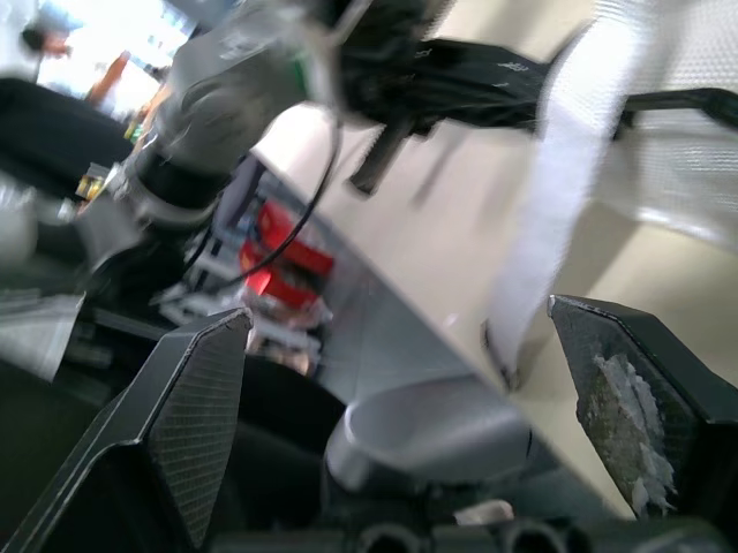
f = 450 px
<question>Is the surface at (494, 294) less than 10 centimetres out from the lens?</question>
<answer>No.</answer>
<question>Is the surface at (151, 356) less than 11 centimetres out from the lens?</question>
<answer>Yes.</answer>
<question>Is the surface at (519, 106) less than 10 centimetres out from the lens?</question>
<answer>No.</answer>
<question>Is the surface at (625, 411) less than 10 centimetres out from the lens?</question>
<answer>Yes.</answer>
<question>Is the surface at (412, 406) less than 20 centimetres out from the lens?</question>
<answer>No.</answer>
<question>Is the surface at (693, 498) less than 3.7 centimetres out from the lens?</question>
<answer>No.</answer>
